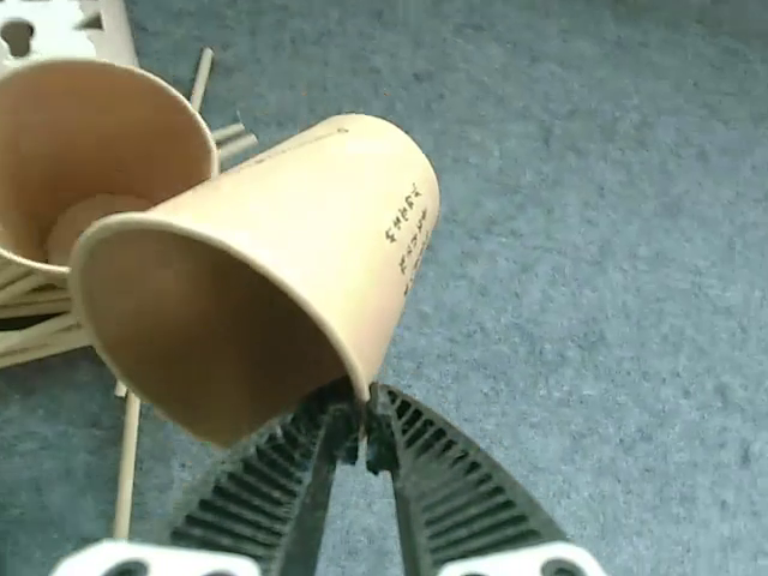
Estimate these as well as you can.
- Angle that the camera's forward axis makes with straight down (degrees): 20
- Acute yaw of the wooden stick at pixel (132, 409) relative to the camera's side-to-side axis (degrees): 90
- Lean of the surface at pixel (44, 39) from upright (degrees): 81
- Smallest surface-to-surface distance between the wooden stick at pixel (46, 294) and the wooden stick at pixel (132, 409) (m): 0.051
